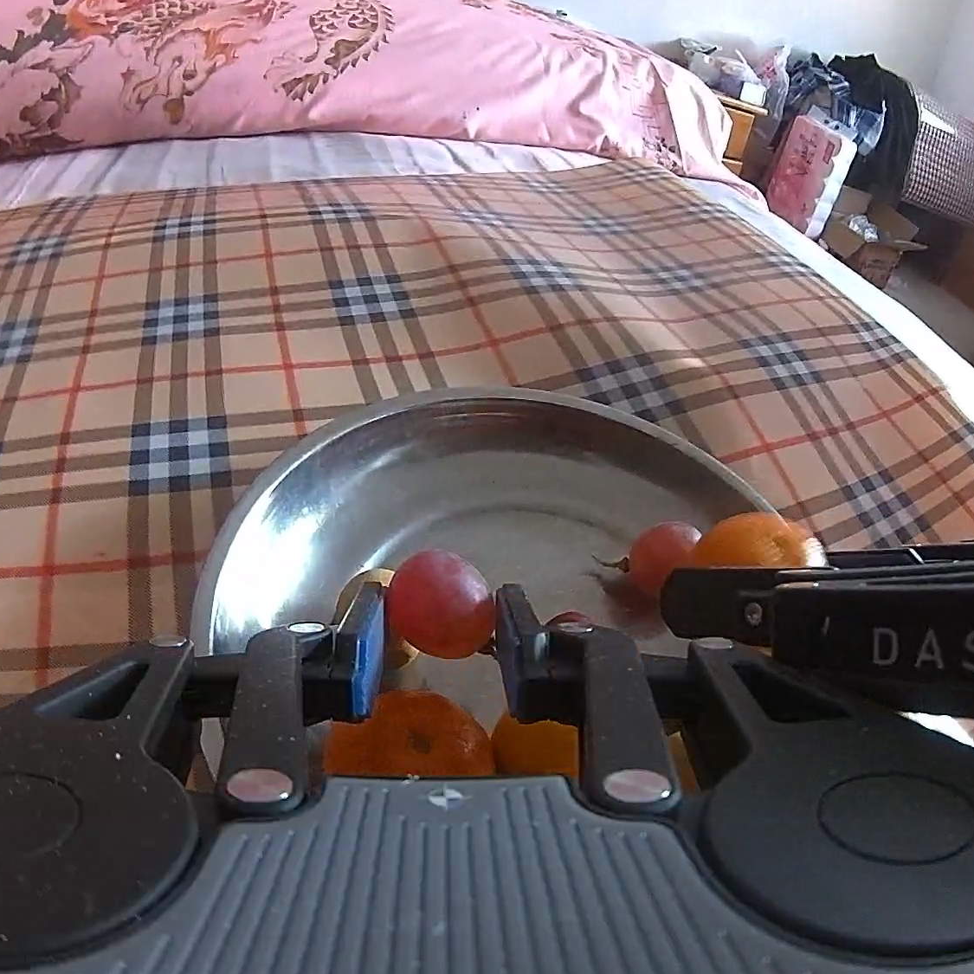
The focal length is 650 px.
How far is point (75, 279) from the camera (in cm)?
31.1
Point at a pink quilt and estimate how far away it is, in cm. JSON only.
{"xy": [184, 60], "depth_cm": 54.0}
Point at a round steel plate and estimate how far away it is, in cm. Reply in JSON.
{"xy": [313, 492], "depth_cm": 20.5}
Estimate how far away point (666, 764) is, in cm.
6.3
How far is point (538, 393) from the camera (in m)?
0.252
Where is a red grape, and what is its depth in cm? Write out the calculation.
Pixel: (440, 602)
Edges: (440, 550), (440, 658)
Span in pixels = 658 - 550 = 108 px
Physical span ≈ 2.5 cm
Distance = focal length · physical span / span in pixels = 650 · 2.5 / 108 = 15.0 cm
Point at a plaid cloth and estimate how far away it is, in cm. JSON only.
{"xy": [140, 346], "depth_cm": 27.9}
